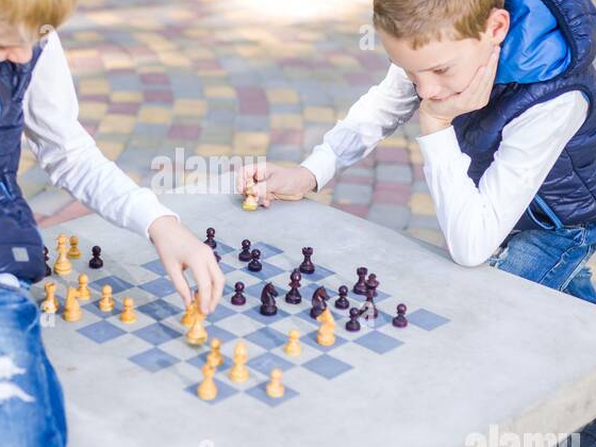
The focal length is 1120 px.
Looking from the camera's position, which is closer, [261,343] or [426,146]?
[261,343]

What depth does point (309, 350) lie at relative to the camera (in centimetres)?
223

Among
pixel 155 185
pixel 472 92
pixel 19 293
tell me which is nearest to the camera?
pixel 19 293

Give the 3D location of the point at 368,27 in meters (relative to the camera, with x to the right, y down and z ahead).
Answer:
(0.45, -1.28, 7.35)

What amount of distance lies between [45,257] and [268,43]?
459 cm

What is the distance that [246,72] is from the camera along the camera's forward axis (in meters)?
6.30

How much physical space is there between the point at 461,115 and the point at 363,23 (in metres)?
4.55

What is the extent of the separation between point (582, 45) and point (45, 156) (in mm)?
1333

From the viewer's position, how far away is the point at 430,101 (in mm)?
2687

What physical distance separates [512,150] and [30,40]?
125cm

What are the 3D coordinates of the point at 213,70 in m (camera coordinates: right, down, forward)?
(-0.48, -0.86, 6.30)

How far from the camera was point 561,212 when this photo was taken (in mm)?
3022

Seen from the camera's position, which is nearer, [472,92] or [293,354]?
[293,354]

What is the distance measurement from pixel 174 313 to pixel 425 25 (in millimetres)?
853

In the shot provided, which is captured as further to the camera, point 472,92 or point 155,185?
point 155,185

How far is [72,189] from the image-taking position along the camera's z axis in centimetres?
263

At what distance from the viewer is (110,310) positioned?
2.35 m

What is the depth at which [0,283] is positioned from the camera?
2186mm

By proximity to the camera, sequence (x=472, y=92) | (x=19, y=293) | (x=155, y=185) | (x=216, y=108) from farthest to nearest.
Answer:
(x=216, y=108) > (x=155, y=185) > (x=472, y=92) > (x=19, y=293)

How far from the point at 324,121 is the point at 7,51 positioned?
363 centimetres

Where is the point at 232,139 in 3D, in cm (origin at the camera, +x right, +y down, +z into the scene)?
(-31, -40, 532)

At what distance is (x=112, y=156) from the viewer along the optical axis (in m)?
5.04

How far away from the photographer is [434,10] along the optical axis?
99.2 inches
